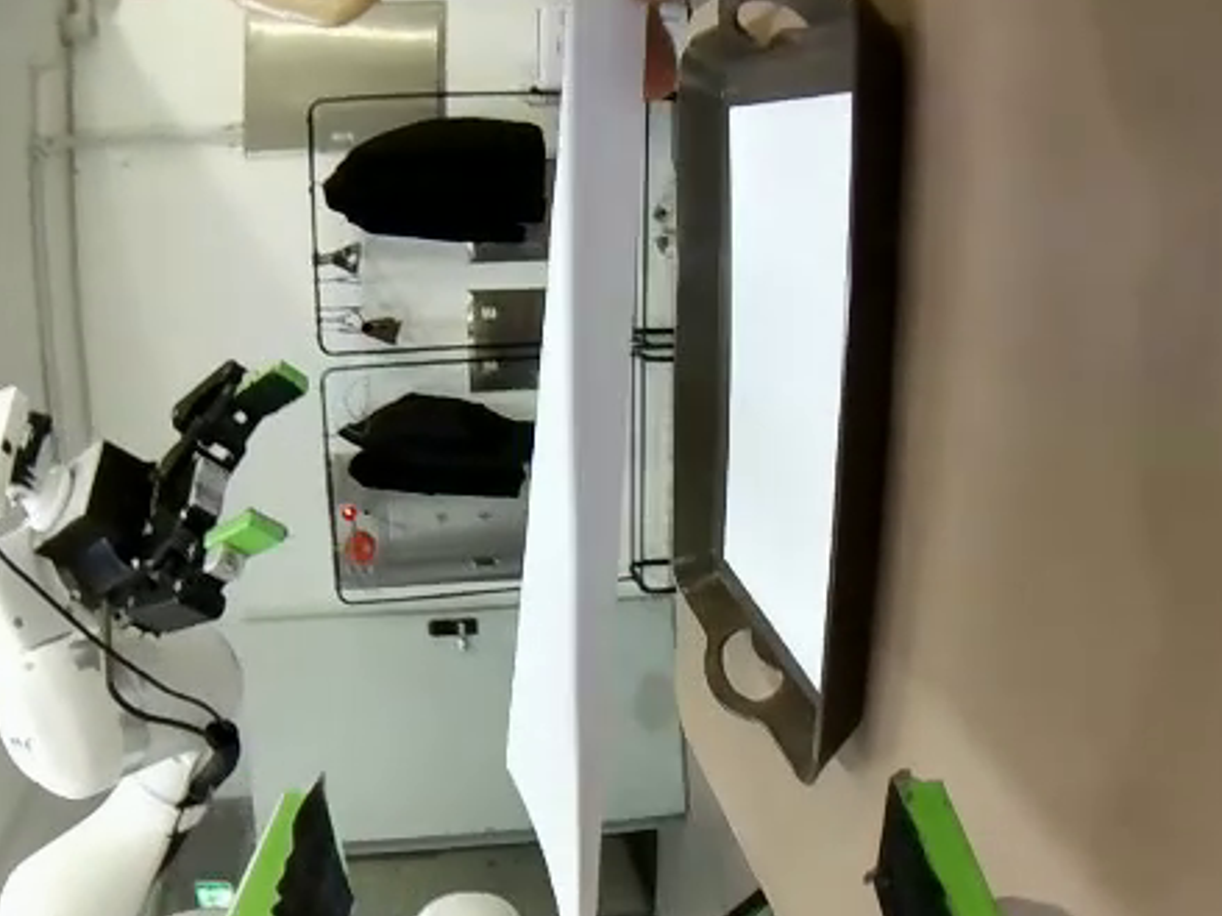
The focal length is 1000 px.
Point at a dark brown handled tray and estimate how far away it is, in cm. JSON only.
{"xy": [747, 79], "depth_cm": 56.7}
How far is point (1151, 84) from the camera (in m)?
0.242
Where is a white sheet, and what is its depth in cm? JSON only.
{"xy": [791, 148], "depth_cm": 51.3}
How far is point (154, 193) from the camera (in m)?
3.697
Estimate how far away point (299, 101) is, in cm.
365.8
